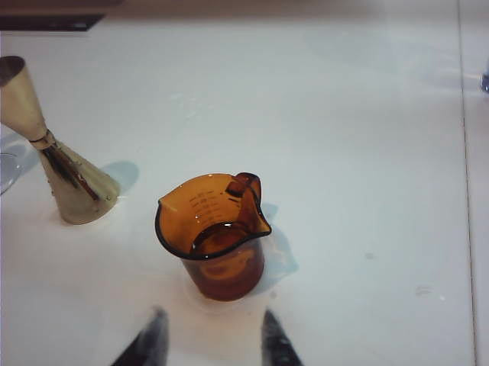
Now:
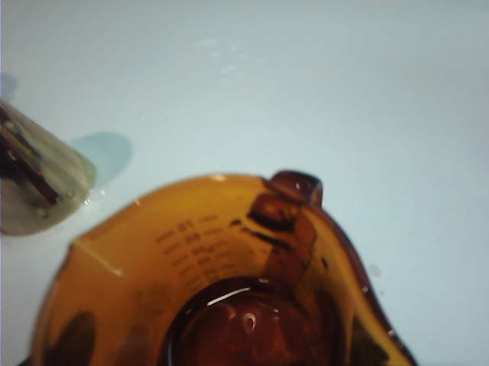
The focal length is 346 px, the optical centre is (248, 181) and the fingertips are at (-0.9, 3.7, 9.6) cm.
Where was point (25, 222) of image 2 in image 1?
[86, 214]
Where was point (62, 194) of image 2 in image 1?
[104, 198]
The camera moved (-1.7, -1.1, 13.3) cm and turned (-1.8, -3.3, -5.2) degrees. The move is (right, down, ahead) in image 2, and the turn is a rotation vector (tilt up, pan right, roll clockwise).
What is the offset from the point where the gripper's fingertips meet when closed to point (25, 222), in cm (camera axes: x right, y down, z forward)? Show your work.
In image 1: (86, 214)
Lens distortion: small
Corrected for the turn = (86, 214) rotated by (1.8, 3.3, 5.2) degrees = (108, 189)
Parallax in x = 108 - 25 = 83 px
Pixels from centre = 108 - 248 = -140 px
Depth = (focal length * move right - pixels from centre * move ahead) / parallax = (346 * (-1.7) - (-140) * 13.3) / 83 = (-588.2 - (-1862)) / 83 = 1273.8 / 83 = 15.3 cm
Right of the camera = (x - centre x) * depth / focal length = (25 - 248) * 15.3 / 346 = -9.9 cm
Down from the camera = (y - centre y) * depth / focal length = (222 - 181) * 15.3 / 346 = 1.8 cm
From the fingertips = (right, down, depth) - fingertips = (-9.9, 1.8, 15.3) - (-0.9, 3.7, 9.6) = (-9.0, -1.9, 5.7) cm
Is that point where the fingertips would close? no
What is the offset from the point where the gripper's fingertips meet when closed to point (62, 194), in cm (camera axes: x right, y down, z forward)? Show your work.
In image 1: (104, 198)
Lens distortion: small
Corrected for the turn = (104, 198) rotated by (1.8, 3.3, 5.2) degrees = (126, 175)
Parallax in x = 126 - 62 = 64 px
Pixels from centre = 126 - 248 = -122 px
Depth = (focal length * move right - pixels from centre * move ahead) / parallax = (346 * (-1.7) - (-122) * 13.3) / 64 = (-588.2 - (-1622.6)) / 64 = 1034.4 / 64 = 16.2 cm
Right of the camera = (x - centre x) * depth / focal length = (62 - 248) * 16.2 / 346 = -8.7 cm
Down from the camera = (y - centre y) * depth / focal length = (194 - 181) * 16.2 / 346 = 0.6 cm
From the fingertips = (right, down, depth) - fingertips = (-8.7, 0.6, 16.2) - (-0.9, 3.7, 9.6) = (-7.8, -3.1, 6.6) cm
Is that point where the fingertips would close? no
